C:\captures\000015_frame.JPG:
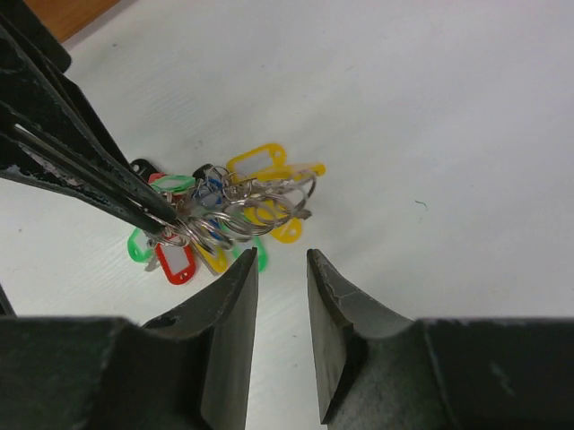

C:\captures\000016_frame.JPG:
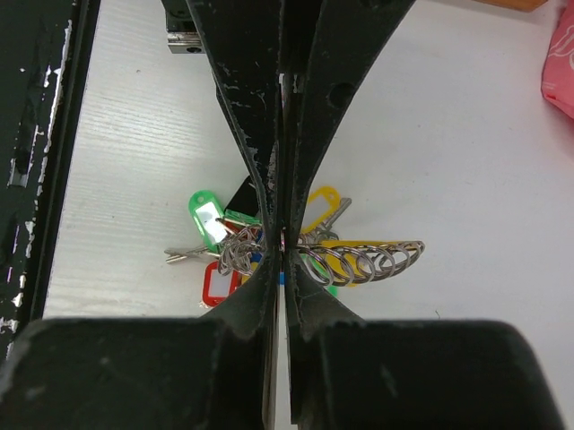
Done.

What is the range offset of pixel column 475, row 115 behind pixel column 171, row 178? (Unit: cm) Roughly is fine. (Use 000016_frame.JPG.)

6 cm.

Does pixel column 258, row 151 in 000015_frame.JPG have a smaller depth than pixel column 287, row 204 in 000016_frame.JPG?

No.

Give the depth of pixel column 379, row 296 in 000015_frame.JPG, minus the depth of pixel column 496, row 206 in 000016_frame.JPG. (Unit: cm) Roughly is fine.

-7 cm.

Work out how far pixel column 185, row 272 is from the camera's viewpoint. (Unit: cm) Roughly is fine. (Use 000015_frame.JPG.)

26 cm.

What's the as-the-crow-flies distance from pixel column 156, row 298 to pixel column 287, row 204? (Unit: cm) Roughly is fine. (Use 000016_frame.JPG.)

16 cm.

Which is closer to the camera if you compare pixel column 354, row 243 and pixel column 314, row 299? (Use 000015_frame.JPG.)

Pixel column 314, row 299.

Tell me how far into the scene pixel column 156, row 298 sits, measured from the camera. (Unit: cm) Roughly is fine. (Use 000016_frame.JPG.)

25 cm.

